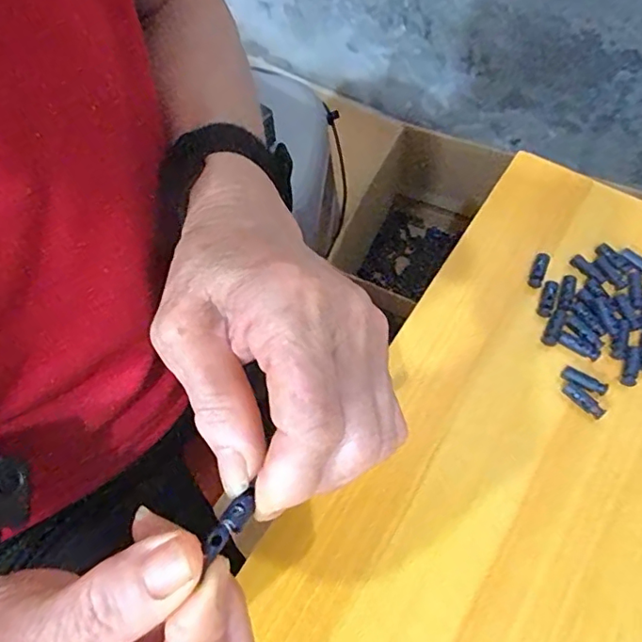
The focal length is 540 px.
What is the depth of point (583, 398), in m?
0.295
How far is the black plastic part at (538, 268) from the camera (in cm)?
33.7
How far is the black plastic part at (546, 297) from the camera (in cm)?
32.8
